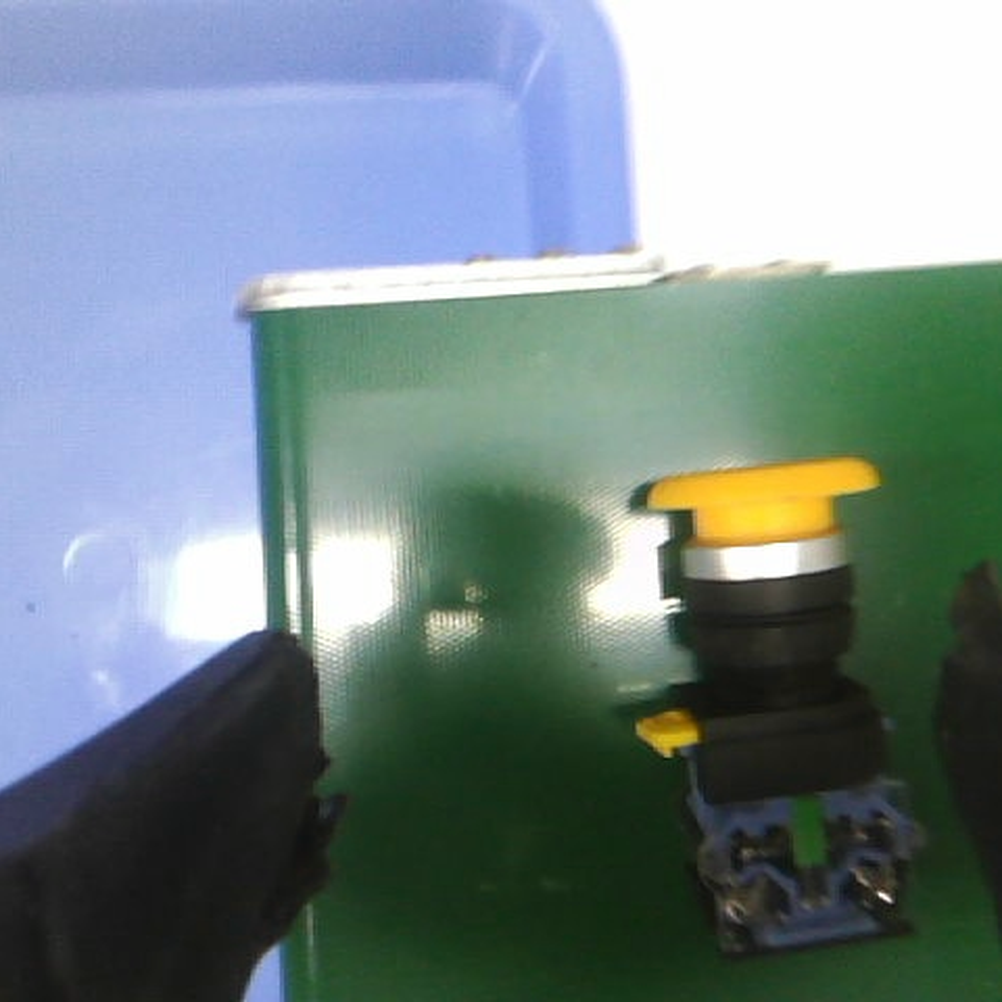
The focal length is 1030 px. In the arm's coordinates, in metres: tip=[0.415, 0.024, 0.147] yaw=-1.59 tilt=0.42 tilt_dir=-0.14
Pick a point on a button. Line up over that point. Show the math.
Button: at (767, 627)
Going straight down, the gripper lands at: (600, 675)
Gap right in the picture ≈ 0.025 m
Gap up in the picture ≈ 0.011 m
Picture right, in the arm's axes = (cos(yaw), sin(yaw)) = (cos(-1.59), sin(-1.59)) = (-0.019, -1.000)
Picture up, in the arm's axes = (-sin(yaw), cos(yaw)) = (1.000, -0.019)
Move = gap right · picture right + gap up · picture up = 0.025 · (-0.019, -1.000) + 0.011 · (1.000, -0.019) = (0.011, -0.025) m
Target = tip + move = (0.415, 0.024) + (0.011, -0.025) = (0.426, -0.001) m
Distance to move = √(0.011² + (-0.025)²) = 0.027 m
Lined up before the move (within 0.02 m)? 0.027 ≥ 0.02, so no
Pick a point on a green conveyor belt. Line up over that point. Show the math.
Green conveyor belt: at (483, 836)
Going straight down, the gripper lands at: (600, 675)
Gap right in the picture ≈ -0.018 m
Gap up in the picture ≈ -0.025 m
Picture right, in the arm's axes = (cos(yaw), sin(yaw)) = (cos(-1.59), sin(-1.59)) = (-0.019, -1.000)
Picture up, in the arm's axes = (-sin(yaw), cos(yaw)) = (1.000, -0.019)
Move = gap right · picture right + gap up · picture up = -0.018 · (-0.019, -1.000) + (-0.025) · (1.000, -0.019) = (-0.025, 0.018) m
Target = tip + move = (0.415, 0.024) + (-0.025, 0.018) = (0.390, 0.042) m
Distance to move = √((-0.025)² + 0.018²) = 0.031 m
Lined up before the move (within 0.02 m)? 0.031 ≥ 0.02, so no
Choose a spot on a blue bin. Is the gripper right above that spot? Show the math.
Blue bin: at (111, 312)
Going straight down, the gripper lands at: (600, 675)
Gap right in the picture ≈ -0.111 m
Gap up in the picture ≈ 0.071 m
Picture right, in the arm's axes = (cos(yaw), sin(yaw)) = (cos(-1.59), sin(-1.59)) = (-0.019, -1.000)
Picture up, in the arm's axes = (-sin(yaw), cos(yaw)) = (1.000, -0.019)
Move = gap right · picture right + gap up · picture up = -0.111 · (-0.019, -1.000) + 0.071 · (1.000, -0.019) = (0.073, 0.110) m
Target = tip + move = (0.415, 0.024) + (0.073, 0.110) = (0.488, 0.134) m
Distance to move = √(0.073² + 0.110²) = 0.132 m
Lined up (within 0.02 m)? 0.132 ≥ 0.02, so no
